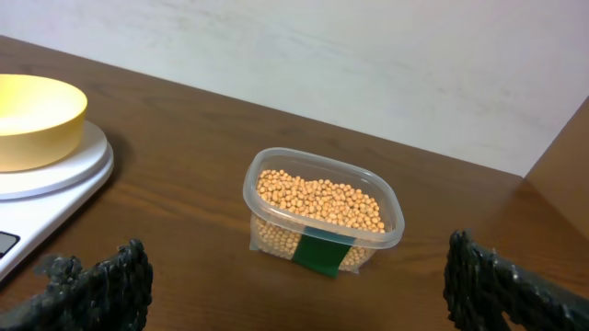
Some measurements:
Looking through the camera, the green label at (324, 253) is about 0.283 m away.
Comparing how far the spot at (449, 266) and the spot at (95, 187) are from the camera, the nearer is the spot at (449, 266).
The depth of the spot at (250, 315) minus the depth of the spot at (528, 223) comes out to -0.245 m.
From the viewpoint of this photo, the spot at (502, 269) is 0.069 m away.
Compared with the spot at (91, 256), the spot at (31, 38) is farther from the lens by 0.299 m.
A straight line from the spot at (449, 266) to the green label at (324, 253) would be 0.202 m long.
